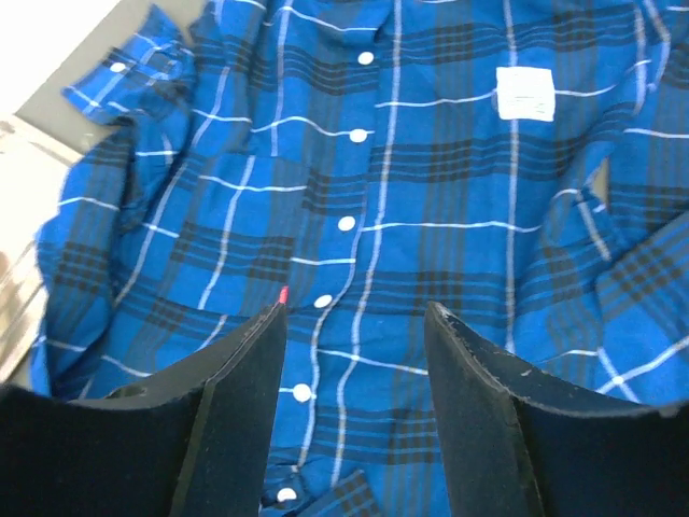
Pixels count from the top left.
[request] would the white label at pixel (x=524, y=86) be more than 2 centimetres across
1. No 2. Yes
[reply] 2
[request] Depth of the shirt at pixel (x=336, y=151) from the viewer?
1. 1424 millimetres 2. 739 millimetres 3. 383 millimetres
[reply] 3
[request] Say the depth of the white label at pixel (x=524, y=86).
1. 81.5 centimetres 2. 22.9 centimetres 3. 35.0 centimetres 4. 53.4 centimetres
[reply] 3
